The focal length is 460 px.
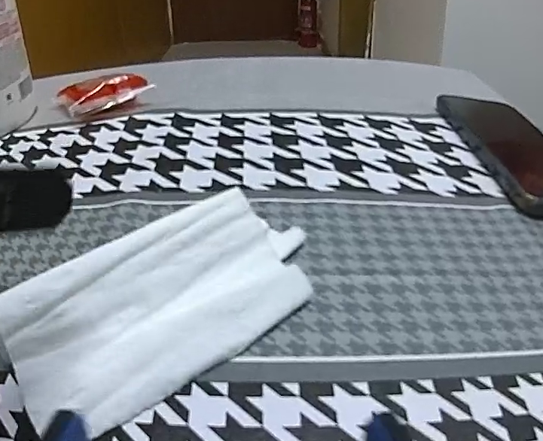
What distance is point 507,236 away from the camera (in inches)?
8.88

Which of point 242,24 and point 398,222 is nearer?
point 398,222

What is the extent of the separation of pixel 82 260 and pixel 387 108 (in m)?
0.285

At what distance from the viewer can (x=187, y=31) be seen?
3.607 metres

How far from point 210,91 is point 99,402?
1.019 feet

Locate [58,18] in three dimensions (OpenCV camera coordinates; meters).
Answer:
(-0.798, -0.828, 1.555)

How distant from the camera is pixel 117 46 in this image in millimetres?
2274

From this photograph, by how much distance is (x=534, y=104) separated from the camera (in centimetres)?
123.7

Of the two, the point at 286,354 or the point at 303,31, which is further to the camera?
the point at 303,31

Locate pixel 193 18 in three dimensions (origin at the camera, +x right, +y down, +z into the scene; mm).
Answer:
(-594, -1696, 3540)

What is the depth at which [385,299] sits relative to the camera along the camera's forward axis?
186 mm

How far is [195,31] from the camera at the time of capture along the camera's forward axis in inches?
142.33

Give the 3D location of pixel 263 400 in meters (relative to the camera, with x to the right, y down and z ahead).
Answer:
(-0.002, 0.060, 0.146)

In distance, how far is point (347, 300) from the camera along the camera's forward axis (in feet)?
0.609

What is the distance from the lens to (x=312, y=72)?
1.440 feet

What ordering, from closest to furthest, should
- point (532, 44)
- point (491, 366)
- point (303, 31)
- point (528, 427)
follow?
1. point (528, 427)
2. point (491, 366)
3. point (532, 44)
4. point (303, 31)

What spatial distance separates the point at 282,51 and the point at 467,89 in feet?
10.241

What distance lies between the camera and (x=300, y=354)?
6.39 inches

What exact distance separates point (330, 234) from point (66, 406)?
14.2cm

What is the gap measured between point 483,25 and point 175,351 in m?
1.308

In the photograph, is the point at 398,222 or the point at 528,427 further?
the point at 398,222

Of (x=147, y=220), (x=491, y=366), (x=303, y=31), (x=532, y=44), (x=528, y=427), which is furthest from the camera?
(x=303, y=31)

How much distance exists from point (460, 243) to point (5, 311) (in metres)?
0.205
